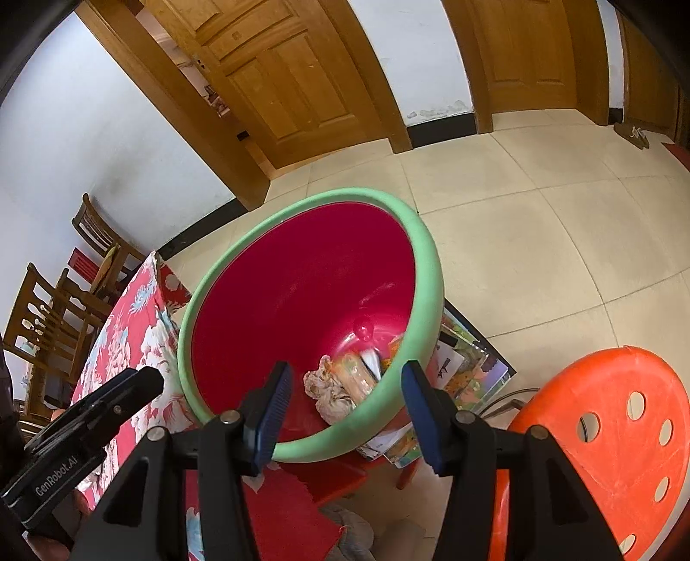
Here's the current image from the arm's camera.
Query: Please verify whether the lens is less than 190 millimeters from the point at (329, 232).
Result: No
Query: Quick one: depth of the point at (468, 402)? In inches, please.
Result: Around 13.2 inches
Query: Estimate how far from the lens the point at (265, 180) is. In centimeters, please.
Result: Around 147.9 centimeters
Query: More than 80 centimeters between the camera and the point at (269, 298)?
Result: No
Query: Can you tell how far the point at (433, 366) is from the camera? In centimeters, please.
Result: Around 35.2 centimeters
